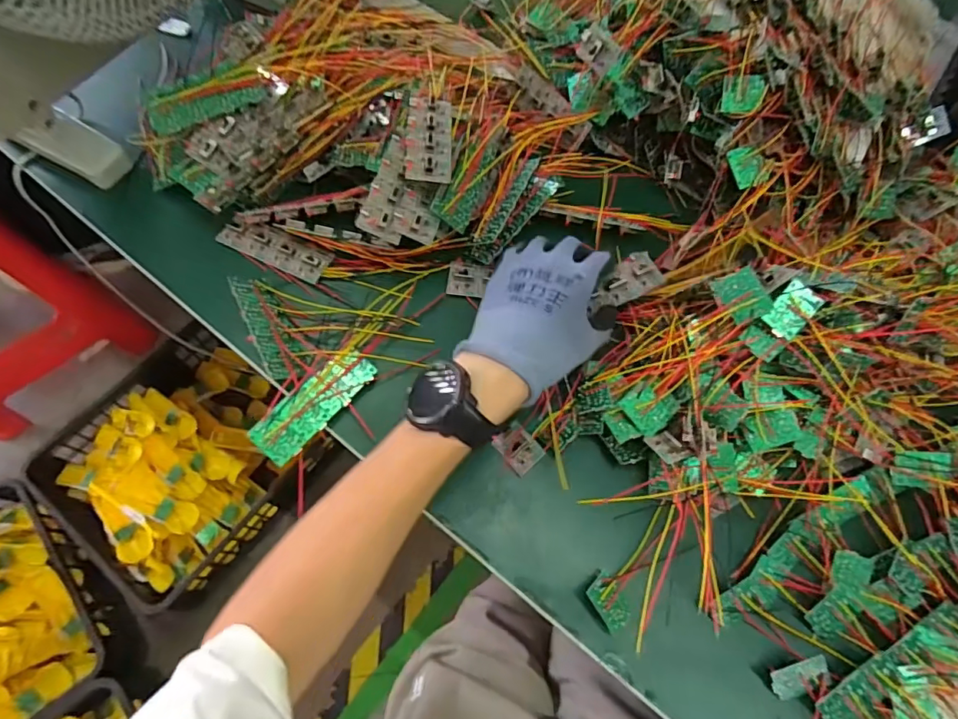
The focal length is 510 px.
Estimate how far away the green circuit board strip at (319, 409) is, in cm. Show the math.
Edges: (263, 454), (365, 358)
Actual size ~ 10.8 cm
Size in the image = sqrt((365 - 263)**2 + (454 - 358)**2) = 140 px
Distance = focal length * actual size / size in the image = 510 * 10.8 / 140 = 39.3 cm
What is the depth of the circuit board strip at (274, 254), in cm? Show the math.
Edges: (224, 226), (324, 271)
Actual size ~ 9.8 cm
Size in the image = sqrt((324 - 224)**2 + (271 - 226)**2) = 110 px
Distance = focal length * actual size / size in the image = 510 * 9.8 / 110 = 45.4 cm
